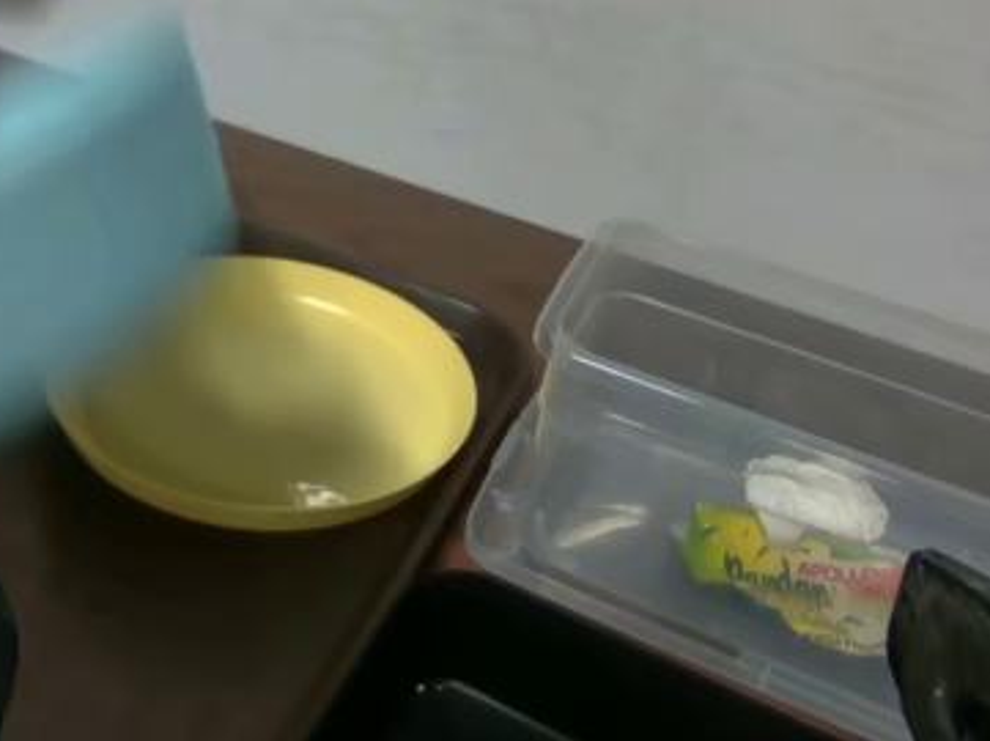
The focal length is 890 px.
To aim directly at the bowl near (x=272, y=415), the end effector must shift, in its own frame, down.
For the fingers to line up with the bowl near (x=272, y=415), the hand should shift 71 mm left.
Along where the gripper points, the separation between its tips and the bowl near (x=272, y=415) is 259 mm.
